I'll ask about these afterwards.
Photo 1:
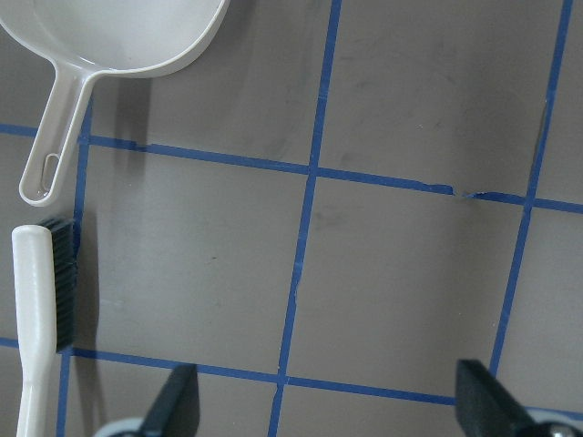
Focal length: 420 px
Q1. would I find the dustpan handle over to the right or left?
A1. Left

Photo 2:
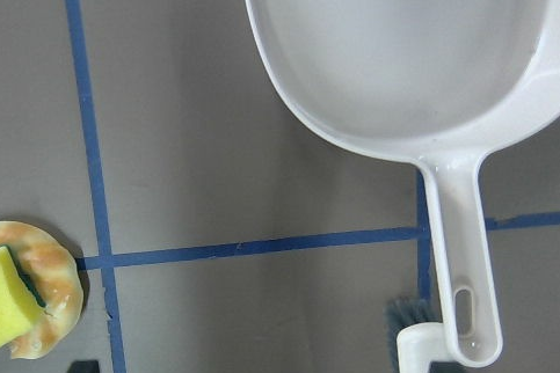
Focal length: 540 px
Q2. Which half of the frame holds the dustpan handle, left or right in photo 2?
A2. Right

